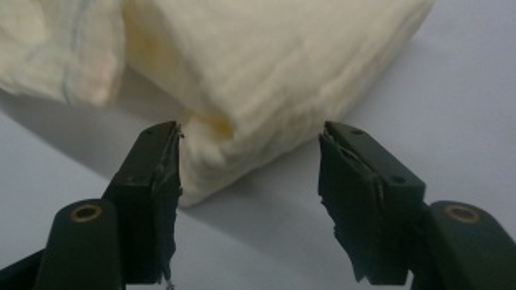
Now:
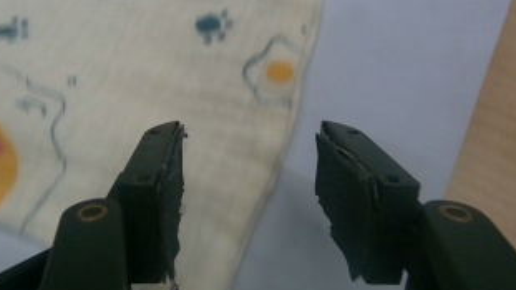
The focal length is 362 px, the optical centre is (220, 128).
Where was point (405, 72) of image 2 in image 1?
hidden
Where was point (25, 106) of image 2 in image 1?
hidden
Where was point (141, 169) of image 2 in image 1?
on the gripper
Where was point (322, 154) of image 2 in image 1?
on the gripper
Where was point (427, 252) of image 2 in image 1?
on the gripper
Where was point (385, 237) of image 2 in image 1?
on the gripper
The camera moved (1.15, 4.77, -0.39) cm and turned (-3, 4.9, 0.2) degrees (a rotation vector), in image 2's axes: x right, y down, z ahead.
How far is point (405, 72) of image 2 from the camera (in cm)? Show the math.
In image 1: hidden, so can't triangulate
Estimated depth ~ 14.3 cm
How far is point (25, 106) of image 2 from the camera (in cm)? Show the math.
In image 1: hidden, so can't triangulate
Estimated depth ~ 14.6 cm
